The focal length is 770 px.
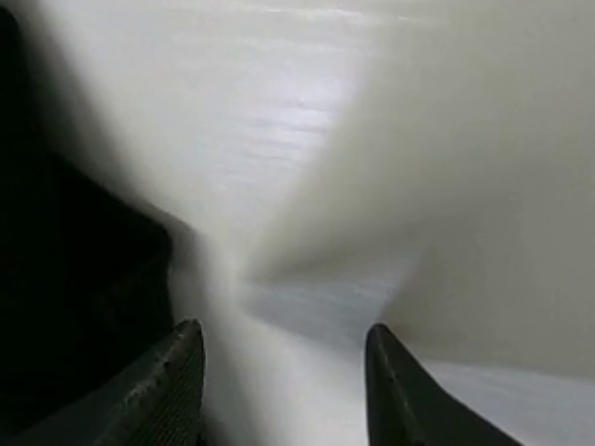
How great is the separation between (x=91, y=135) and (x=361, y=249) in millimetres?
57

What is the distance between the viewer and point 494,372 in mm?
138

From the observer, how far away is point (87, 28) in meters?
0.14

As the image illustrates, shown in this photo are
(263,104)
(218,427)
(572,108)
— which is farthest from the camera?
(218,427)

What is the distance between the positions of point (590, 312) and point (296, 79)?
0.196ft

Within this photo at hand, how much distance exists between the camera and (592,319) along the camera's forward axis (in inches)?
4.83

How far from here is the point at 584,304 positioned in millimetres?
122

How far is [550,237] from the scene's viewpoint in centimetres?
11.7

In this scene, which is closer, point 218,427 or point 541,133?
point 541,133

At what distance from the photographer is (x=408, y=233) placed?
0.424 feet

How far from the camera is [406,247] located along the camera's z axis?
13.1 centimetres

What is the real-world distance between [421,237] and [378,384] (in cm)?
2.7

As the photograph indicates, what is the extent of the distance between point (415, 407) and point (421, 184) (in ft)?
0.12

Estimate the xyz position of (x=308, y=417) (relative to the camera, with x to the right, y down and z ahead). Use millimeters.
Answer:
(2, 43, 170)

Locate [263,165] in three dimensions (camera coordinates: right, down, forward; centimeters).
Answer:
(-0.6, -1.0, 13.5)

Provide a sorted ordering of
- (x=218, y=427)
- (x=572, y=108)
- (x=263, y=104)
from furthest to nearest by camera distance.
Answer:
1. (x=218, y=427)
2. (x=263, y=104)
3. (x=572, y=108)

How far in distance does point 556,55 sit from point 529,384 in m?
0.06

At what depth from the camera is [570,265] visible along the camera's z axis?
119 millimetres

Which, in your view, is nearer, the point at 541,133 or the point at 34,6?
the point at 541,133

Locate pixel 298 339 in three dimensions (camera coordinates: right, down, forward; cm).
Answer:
(0.0, 2.4, 15.7)

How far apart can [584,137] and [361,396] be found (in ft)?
0.25

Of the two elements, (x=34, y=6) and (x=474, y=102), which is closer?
(x=474, y=102)

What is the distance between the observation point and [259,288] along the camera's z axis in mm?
153
